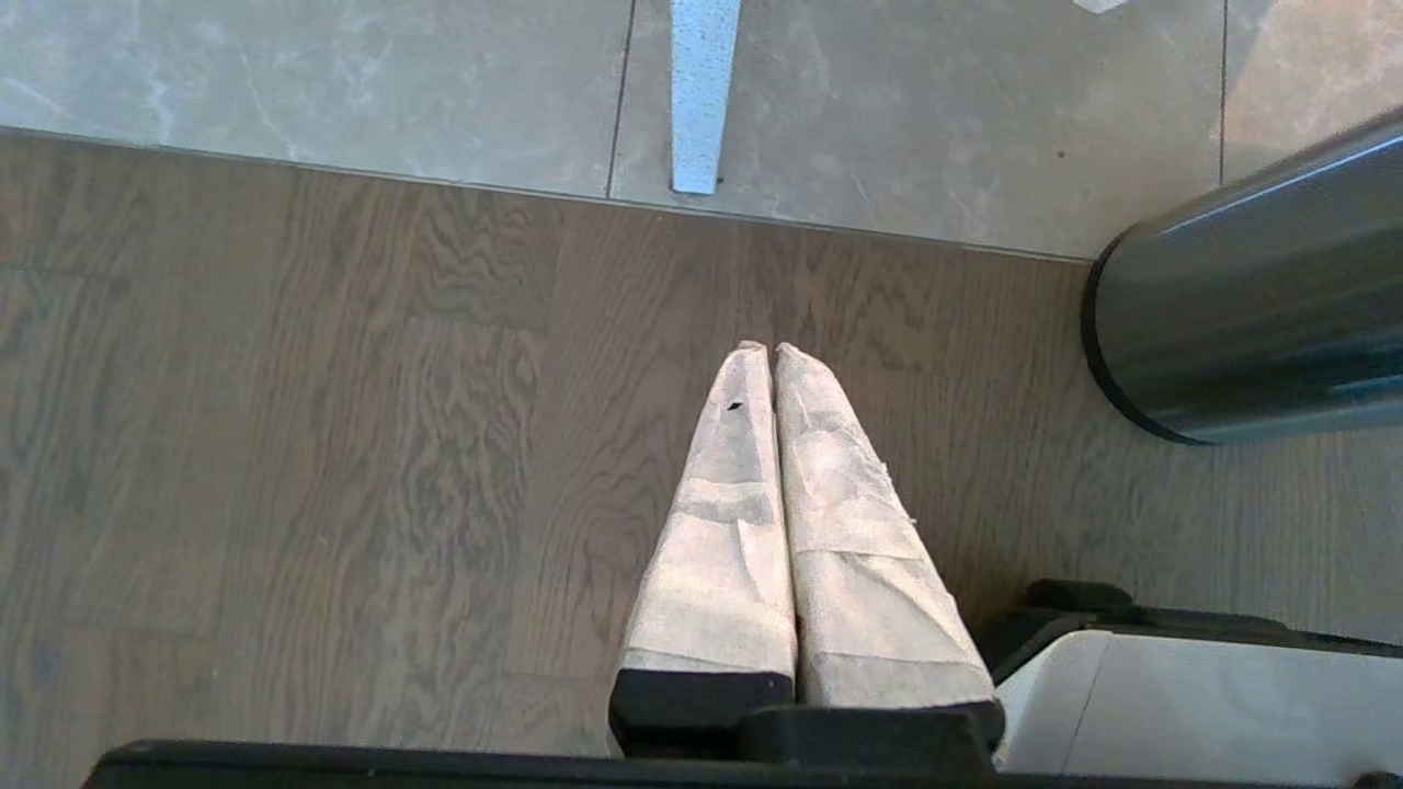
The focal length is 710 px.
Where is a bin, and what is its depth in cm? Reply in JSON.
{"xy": [1261, 306], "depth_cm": 51.8}
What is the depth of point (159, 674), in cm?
63.4
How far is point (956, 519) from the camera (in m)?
0.673
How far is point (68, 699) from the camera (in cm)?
63.0
